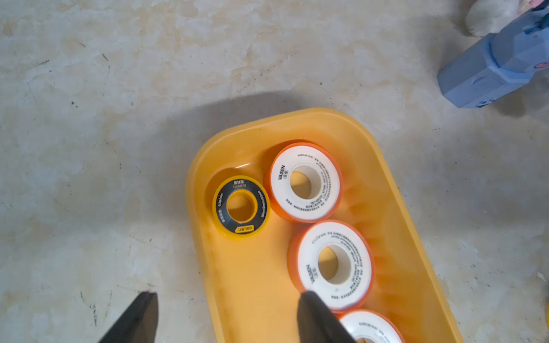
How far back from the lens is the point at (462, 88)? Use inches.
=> The point at (462, 88) sits about 13 in away.
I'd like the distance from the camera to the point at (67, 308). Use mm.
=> I'd estimate 190 mm.
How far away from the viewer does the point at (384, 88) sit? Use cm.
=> 33 cm.
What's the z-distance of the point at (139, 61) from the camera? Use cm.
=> 26 cm or so.
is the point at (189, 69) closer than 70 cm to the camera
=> Yes.
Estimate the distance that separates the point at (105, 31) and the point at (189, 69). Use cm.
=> I get 11 cm.
